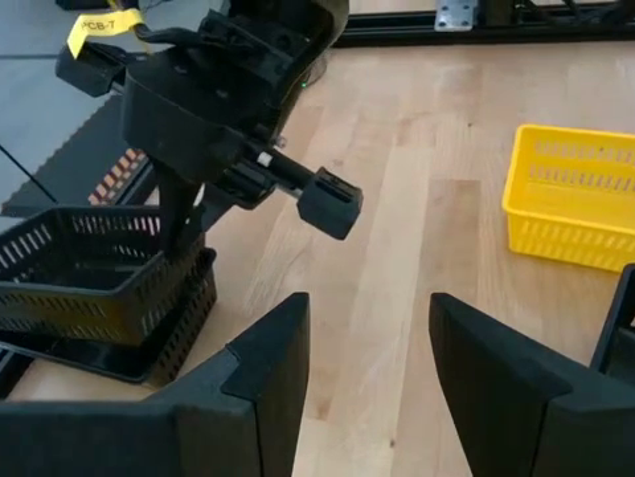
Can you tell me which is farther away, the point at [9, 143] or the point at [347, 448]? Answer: point at [9, 143]
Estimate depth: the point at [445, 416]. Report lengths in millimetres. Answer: 272
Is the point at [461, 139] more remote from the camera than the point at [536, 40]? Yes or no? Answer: no
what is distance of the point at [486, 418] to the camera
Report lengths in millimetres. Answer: 74
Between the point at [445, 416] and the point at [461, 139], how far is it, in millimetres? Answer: 293
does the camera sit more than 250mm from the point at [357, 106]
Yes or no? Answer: yes
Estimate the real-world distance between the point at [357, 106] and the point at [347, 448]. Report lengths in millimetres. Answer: 393
